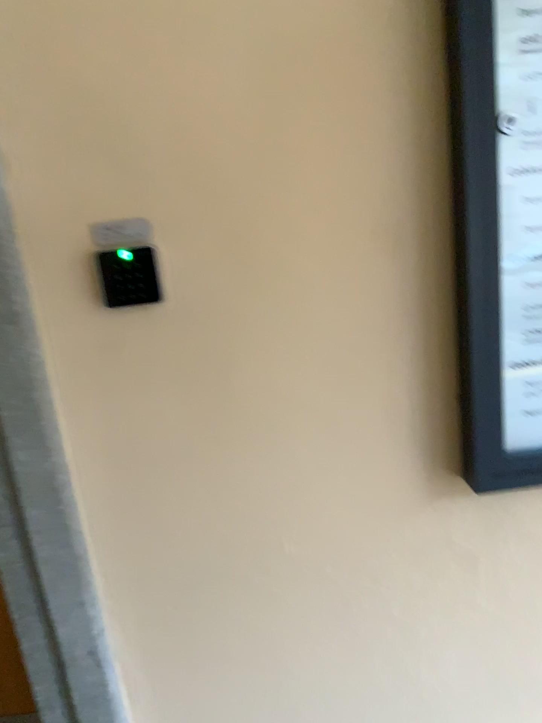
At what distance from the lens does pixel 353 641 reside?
43.5 inches

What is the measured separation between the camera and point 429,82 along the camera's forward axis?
87 centimetres

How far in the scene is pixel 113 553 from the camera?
1.02 meters

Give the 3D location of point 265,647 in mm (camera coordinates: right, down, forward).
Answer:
(-8, 533, 1097)

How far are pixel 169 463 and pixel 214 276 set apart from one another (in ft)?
1.04

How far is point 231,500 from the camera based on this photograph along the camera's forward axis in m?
1.02

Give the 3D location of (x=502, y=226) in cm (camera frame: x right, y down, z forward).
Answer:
(35, -19, 91)

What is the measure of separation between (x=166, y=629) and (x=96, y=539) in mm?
217

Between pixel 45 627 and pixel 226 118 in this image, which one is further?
pixel 45 627

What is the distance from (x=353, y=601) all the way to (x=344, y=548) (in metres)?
0.11

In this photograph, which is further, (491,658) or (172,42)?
(491,658)

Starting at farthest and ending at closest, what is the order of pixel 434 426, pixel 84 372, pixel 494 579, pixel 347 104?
pixel 494 579, pixel 434 426, pixel 84 372, pixel 347 104

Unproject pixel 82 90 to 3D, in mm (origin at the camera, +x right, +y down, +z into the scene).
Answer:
(-262, -367, 843)

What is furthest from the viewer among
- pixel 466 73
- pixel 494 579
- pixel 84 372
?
pixel 494 579

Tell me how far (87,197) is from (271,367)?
37 cm

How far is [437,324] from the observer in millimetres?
966

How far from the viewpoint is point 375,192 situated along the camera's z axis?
0.91 m

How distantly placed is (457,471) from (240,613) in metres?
0.46

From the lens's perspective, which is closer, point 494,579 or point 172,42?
point 172,42

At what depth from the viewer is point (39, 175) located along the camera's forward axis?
2.82ft

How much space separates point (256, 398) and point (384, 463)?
0.25m

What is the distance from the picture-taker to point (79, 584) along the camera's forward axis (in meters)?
0.99

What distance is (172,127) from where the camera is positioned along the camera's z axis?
86 cm
